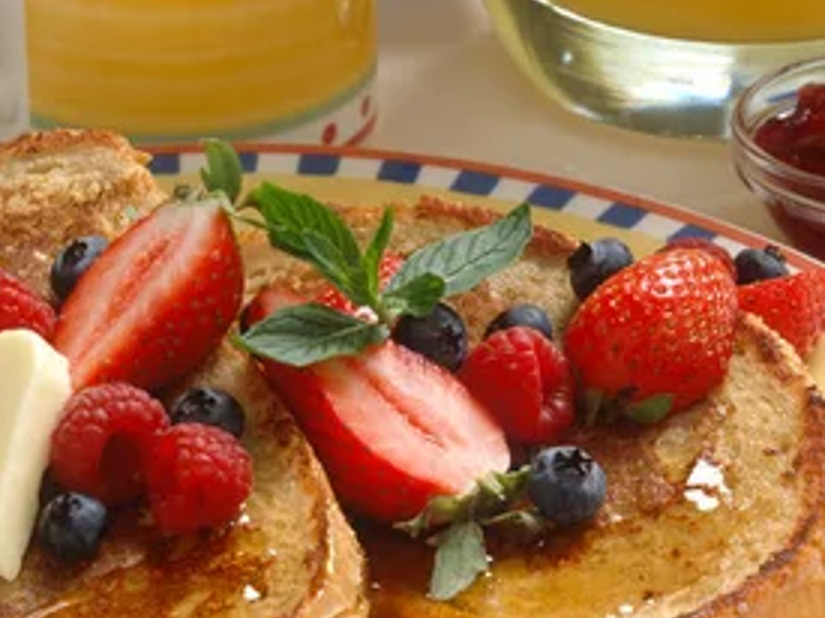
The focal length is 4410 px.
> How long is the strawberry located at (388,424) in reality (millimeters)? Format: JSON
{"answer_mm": 45}
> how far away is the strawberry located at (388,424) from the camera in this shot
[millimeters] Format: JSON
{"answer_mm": 713}
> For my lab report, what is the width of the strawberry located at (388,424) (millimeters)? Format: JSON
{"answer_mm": 26}
